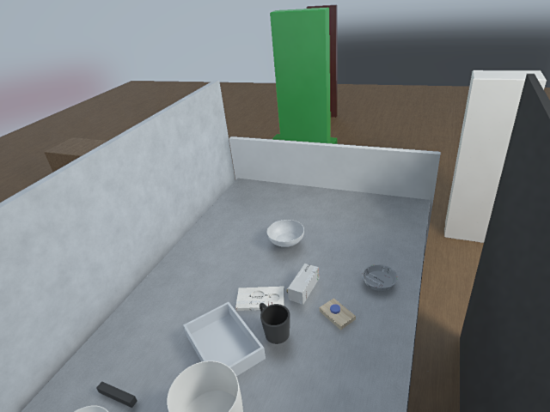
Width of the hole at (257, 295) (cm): 3.8 centimetres
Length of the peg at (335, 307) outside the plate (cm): 0.8 centimetres
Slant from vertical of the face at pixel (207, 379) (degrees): 2 degrees
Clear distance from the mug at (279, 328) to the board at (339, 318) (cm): 9.7 centimetres
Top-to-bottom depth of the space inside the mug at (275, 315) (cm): 6.4 centimetres
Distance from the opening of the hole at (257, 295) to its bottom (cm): 0.6 centimetres
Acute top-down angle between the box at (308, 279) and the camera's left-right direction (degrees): 62 degrees
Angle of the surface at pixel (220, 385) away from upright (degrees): 4 degrees
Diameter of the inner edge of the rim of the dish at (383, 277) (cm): 8.8 centimetres
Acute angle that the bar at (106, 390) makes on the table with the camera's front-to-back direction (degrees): 63 degrees
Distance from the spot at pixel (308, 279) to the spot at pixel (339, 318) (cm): 14.0 centimetres
